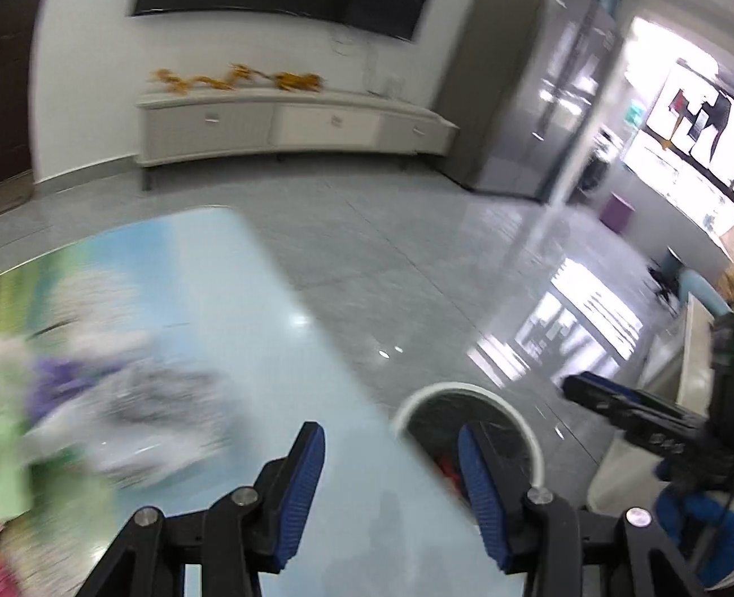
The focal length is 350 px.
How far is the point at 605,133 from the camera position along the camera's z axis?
2513 mm

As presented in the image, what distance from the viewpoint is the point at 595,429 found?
2.957 ft

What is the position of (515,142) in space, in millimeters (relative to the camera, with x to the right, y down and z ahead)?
(945, -1056, 1971)

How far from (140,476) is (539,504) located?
0.186 metres

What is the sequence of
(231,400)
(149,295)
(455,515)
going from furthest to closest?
(149,295) → (231,400) → (455,515)

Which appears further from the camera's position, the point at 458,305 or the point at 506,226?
the point at 506,226

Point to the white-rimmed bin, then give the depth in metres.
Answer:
[516,416], 0.518 metres

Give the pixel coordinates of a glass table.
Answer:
[296,366]

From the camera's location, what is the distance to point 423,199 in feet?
5.957

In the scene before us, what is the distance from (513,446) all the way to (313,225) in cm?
108.1

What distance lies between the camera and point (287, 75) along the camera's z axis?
1.450 meters

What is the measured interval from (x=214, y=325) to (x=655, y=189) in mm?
4246

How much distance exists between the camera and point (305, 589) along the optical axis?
13.8cm

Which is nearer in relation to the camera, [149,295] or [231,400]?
[231,400]

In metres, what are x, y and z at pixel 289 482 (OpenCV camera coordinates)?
(-0.021, 0.047, 0.079)

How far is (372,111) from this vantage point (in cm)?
168.8

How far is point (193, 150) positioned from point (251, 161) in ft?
1.368

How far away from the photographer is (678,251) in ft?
8.402

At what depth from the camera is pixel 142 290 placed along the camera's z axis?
0.269 meters
